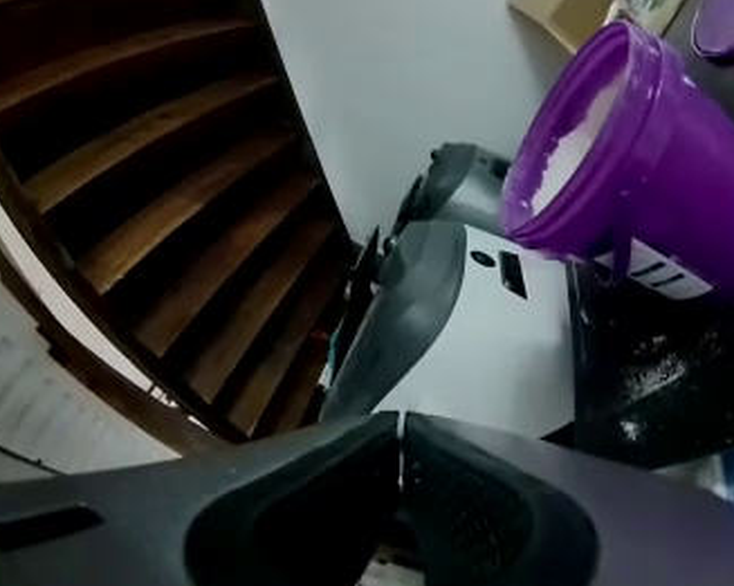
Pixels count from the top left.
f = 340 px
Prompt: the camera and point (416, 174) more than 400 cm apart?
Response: No

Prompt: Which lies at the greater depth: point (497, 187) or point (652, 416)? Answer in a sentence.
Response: Point (497, 187) is farther.

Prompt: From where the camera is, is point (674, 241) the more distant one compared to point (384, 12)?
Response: No

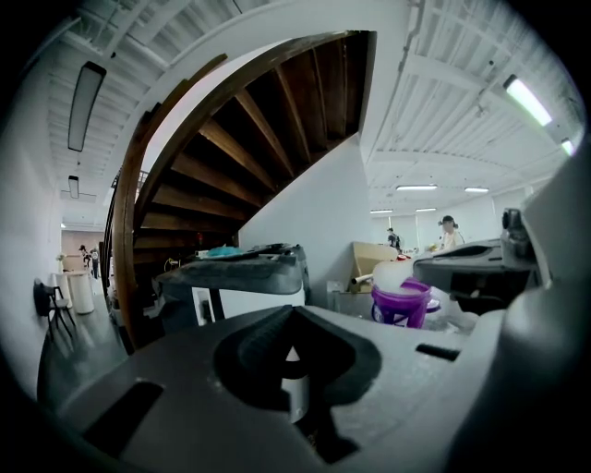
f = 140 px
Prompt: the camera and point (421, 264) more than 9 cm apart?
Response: Yes

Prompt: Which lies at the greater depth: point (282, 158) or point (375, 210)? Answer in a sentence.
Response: Point (375, 210) is farther.

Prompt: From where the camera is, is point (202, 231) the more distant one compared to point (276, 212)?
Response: No

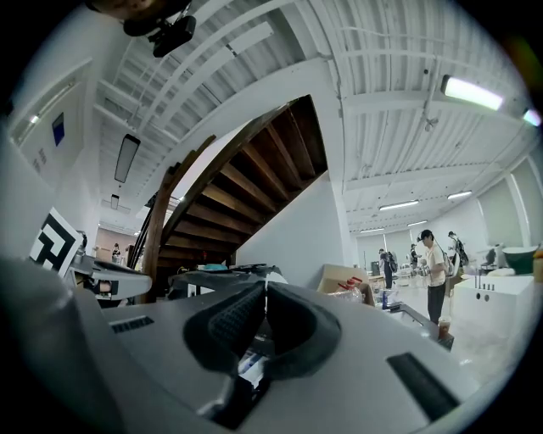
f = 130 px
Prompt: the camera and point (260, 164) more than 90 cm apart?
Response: Yes

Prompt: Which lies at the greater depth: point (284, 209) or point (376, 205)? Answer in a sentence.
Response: Point (376, 205) is farther.

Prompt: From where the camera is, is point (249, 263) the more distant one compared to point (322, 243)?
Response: Yes

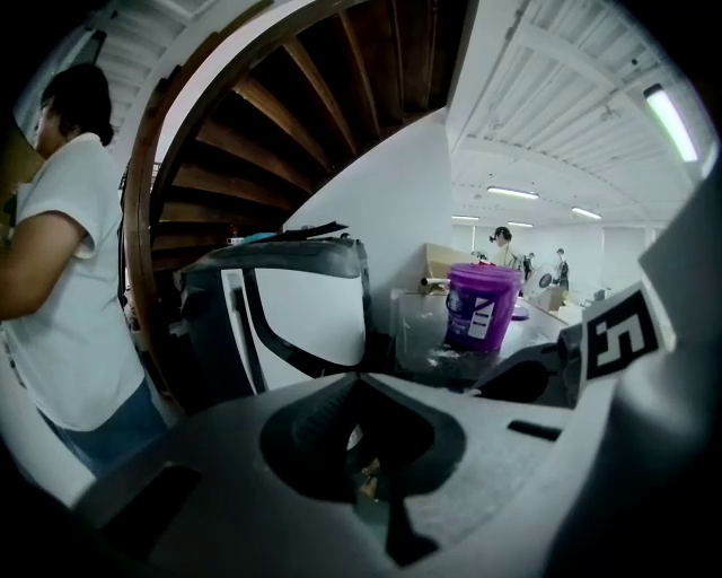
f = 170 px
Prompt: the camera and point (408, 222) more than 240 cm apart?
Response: No

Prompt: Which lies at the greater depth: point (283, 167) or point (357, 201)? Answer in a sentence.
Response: Point (357, 201) is farther.

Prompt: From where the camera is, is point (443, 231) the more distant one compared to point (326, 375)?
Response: Yes

